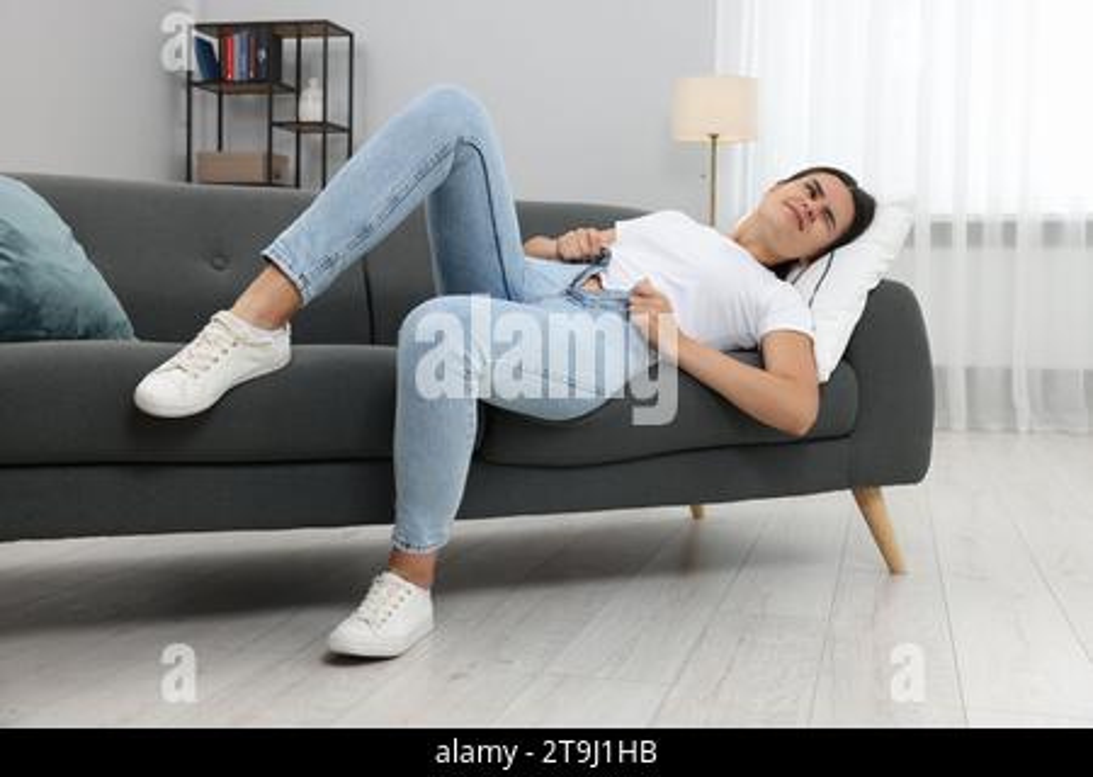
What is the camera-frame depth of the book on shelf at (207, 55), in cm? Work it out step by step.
Edge pixels: (203, 36), (210, 81)
True span parallel to the image plane ≈ 19.9 cm
Span in pixels = √((210 - 203)² + (81 - 36)²) = 46 px
Focal length ≈ 1180 px
Depth = focal length · true span / span in pixels = 1180 · 19.9 / 46 = 510.5 cm
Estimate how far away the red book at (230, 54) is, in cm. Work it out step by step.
Edge pixels: (230, 35), (229, 80)
True span parallel to the image plane ≈ 19.8 cm
Span in pixels = √((230 - 229)² + (80 - 35)²) = 45 px
Depth = focal length · true span / span in pixels = 1180 · 19.8 / 45 = 519.2 cm
